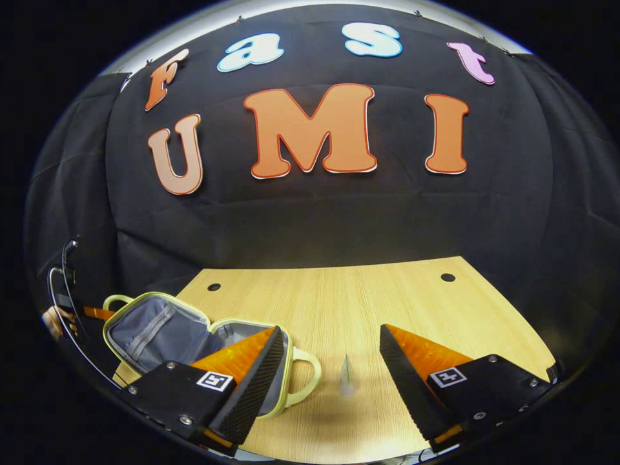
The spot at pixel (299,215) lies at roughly 660 millimeters from the camera.
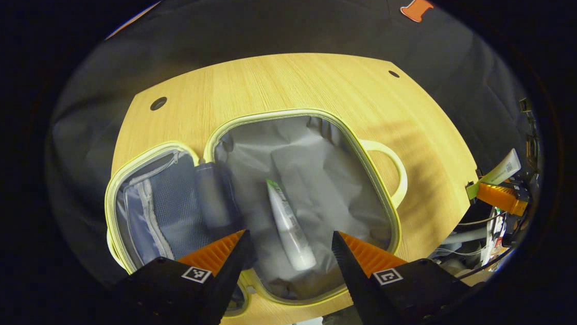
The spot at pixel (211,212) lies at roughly 168 millimeters from the camera.
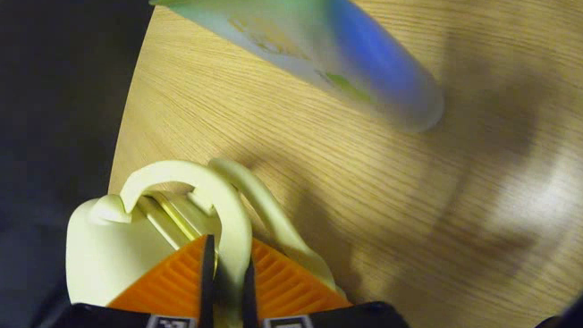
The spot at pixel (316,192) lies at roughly 221 millimeters from the camera.
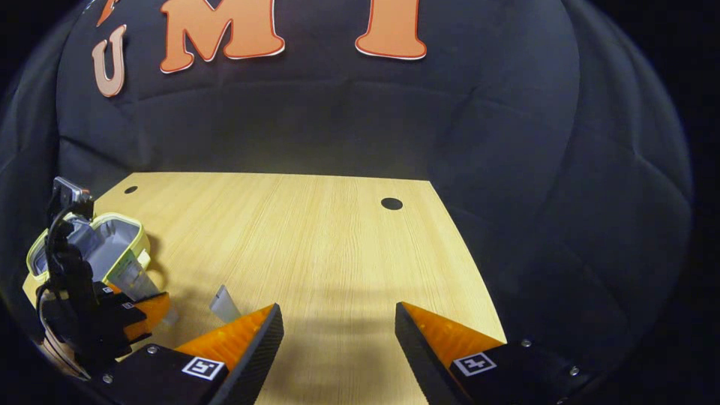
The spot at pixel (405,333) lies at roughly 127 millimeters from the camera.
